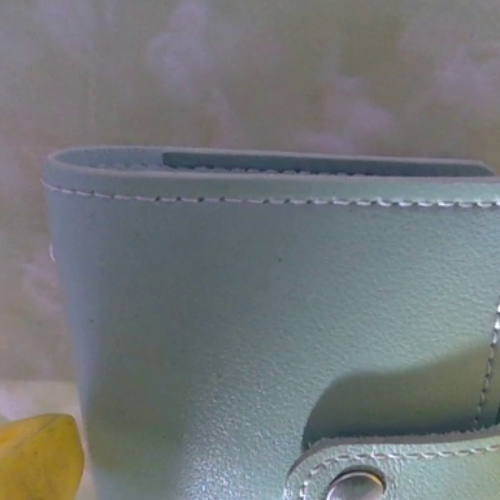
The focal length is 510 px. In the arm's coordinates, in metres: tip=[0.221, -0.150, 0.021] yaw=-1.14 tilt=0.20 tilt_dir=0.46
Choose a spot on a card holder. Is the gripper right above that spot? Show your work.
Card holder: at (275, 317)
Where the gripper would land: (320, 411)
Offset right in the image ≈ -0.005 m
Offset up in the image ≈ 0.028 m
Image right, in the arm's axes = (cos(yaw), sin(yaw)) = (cos(-1.14), sin(-1.14)) = (0.418, -0.909)
Image up, in the arm's axes = (-sin(yaw), cos(yaw)) = (0.909, 0.418)
Move = offset right * image right + offset up * image up = -0.005 * (0.418, -0.909) + 0.028 * (0.909, 0.418) = (0.023, 0.016) m
Goal = tip + move = (0.221, -0.150) + (0.023, 0.016) = (0.244, -0.134) m
Distance to move = sqrt(0.023^2 + 0.016^2) = 0.028 m
Lined up (within 0.02 m)? 0.028 >= 0.02, so no
